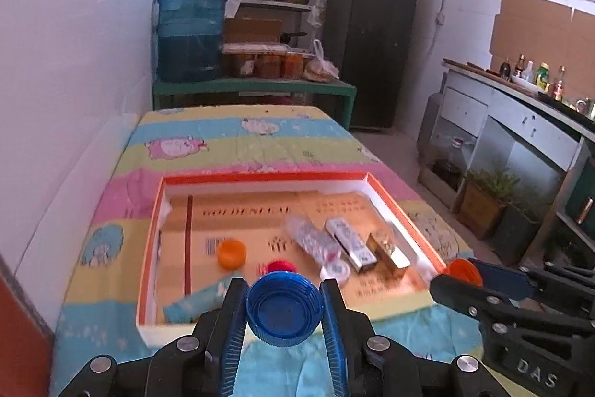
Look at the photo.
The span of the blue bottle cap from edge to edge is 0.031 m.
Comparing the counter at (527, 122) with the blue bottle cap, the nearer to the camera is the blue bottle cap.
